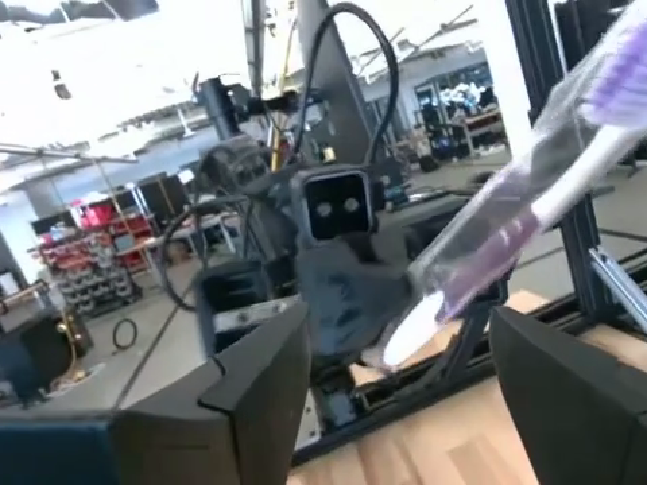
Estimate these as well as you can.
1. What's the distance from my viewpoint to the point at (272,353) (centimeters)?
7.8 cm
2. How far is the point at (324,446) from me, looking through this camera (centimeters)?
51.2 cm
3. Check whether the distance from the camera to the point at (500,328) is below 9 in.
yep
